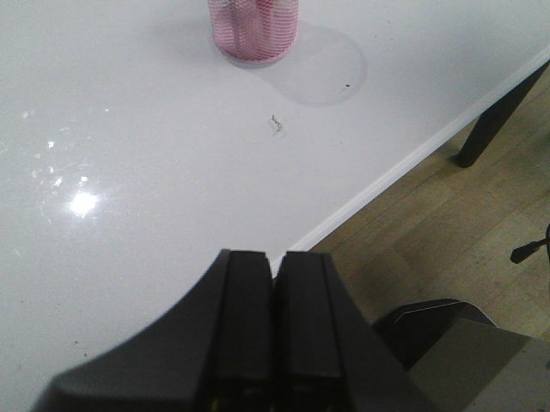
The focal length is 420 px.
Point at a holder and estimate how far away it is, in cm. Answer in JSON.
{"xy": [253, 29], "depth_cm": 35.4}
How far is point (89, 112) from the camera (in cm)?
36.9
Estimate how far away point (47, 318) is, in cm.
29.9
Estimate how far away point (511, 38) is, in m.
0.403
